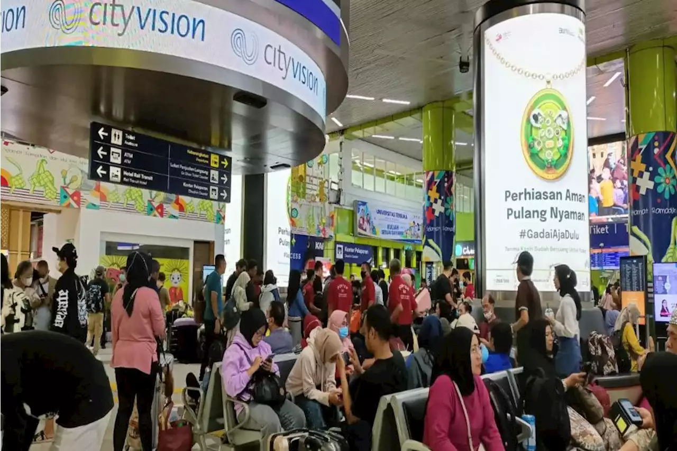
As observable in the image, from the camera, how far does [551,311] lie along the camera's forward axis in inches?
242

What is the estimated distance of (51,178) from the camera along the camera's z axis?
1223cm

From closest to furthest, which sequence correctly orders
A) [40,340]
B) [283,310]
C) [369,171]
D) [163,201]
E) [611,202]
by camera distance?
1. [40,340]
2. [283,310]
3. [163,201]
4. [611,202]
5. [369,171]

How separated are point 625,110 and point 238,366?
1053cm

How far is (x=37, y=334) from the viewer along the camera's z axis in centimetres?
219

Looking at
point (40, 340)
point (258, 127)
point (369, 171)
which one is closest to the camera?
point (40, 340)

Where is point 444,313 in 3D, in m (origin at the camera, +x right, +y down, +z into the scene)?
(1.34, 1.11, 7.46)

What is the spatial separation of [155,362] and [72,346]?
230cm

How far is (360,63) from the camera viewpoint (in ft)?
42.7

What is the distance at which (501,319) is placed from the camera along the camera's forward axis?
6406 millimetres

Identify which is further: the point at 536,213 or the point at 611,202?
the point at 611,202

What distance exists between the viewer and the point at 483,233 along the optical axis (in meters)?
6.62

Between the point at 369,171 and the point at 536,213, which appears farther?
the point at 369,171

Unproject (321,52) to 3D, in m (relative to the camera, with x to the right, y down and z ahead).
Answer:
(-0.16, -1.61, 5.48)

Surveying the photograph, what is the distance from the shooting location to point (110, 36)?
169 inches

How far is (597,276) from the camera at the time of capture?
21.3m

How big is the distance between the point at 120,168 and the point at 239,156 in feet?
6.64

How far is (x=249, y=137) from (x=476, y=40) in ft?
9.48

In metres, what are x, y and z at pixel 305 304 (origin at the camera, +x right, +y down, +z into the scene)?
(-0.53, 1.26, 9.38)

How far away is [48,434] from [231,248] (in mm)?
5615

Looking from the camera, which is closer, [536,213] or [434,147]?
[536,213]

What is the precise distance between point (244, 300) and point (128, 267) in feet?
11.5

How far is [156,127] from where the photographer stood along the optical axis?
613 centimetres
